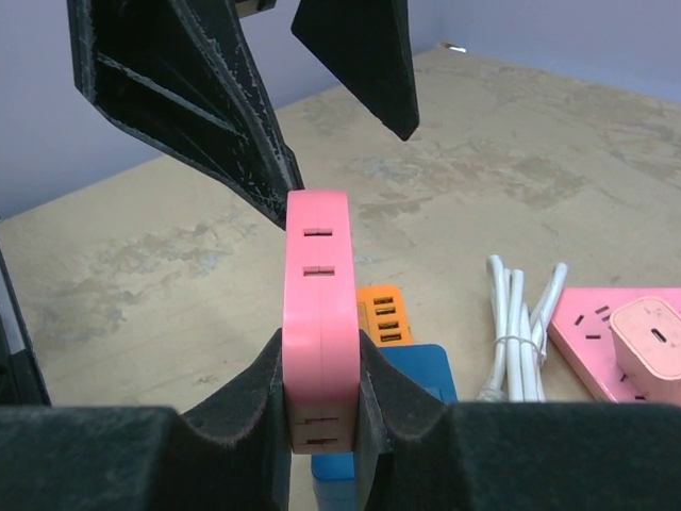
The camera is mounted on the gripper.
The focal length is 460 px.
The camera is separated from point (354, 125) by 582 mm.
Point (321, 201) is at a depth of 123 mm.
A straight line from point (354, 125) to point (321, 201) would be 484 mm long.
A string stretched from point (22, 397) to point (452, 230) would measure 350 mm.
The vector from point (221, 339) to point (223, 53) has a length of 245 mm.
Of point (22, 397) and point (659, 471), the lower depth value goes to point (659, 471).
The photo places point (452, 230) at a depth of 406 mm.
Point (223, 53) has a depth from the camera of 125 mm.
